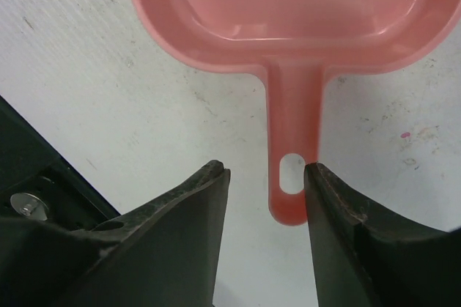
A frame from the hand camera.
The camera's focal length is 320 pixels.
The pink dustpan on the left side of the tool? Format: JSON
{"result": false}
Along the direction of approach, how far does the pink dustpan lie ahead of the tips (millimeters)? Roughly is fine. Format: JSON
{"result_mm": 63}
